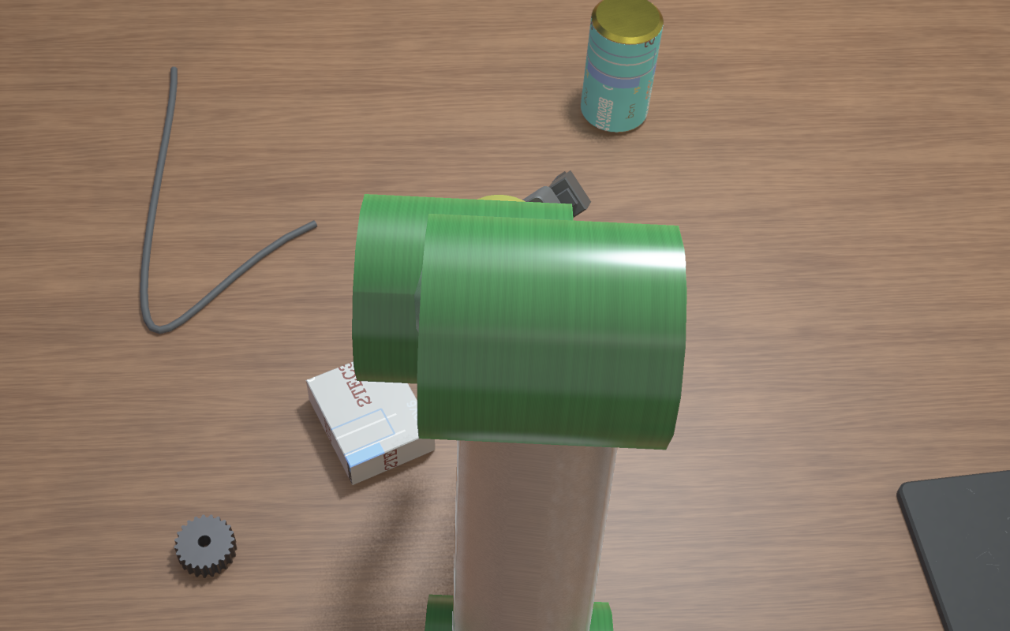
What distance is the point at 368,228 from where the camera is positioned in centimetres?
62.7

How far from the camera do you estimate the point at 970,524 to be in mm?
1012

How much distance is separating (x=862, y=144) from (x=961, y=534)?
424 millimetres

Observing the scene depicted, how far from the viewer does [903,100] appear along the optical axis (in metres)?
1.302

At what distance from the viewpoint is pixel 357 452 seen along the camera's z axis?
1.008m

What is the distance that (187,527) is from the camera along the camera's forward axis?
0.980 metres

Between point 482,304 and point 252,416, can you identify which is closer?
point 482,304

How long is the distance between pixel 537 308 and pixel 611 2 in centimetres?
74.2

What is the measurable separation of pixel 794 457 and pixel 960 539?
0.140 meters

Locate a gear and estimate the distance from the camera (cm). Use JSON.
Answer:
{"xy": [210, 554], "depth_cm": 96.8}

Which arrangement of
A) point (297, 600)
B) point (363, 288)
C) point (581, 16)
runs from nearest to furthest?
point (363, 288) → point (297, 600) → point (581, 16)

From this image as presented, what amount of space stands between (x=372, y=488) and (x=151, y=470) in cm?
17.6

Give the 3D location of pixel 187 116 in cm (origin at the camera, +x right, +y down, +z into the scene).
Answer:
(-30.7, -19.2, 125.2)

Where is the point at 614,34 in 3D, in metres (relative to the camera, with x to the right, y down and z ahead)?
(0.098, -0.252, 1.163)

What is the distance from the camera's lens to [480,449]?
0.567m

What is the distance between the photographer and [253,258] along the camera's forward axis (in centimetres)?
114.5

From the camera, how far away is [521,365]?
20.03 inches

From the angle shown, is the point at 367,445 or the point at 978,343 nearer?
the point at 367,445
